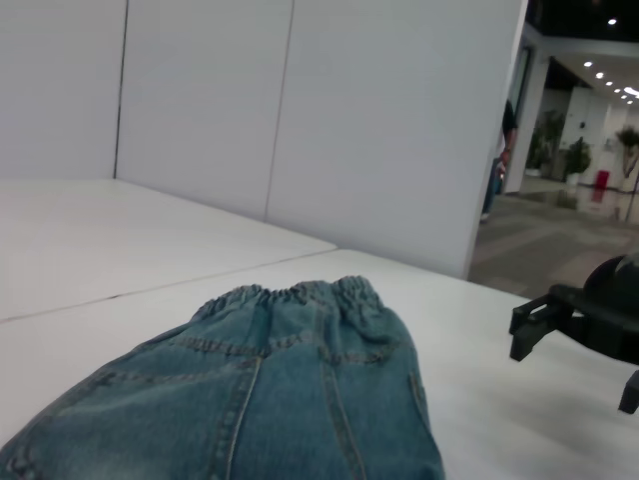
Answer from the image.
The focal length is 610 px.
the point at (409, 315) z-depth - 0.719 m.
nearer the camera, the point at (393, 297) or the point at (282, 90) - The point at (393, 297).
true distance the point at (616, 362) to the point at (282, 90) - 0.699 m.
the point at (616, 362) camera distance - 0.665 m.
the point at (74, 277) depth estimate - 0.674 m.
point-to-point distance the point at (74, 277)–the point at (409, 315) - 0.382 m.
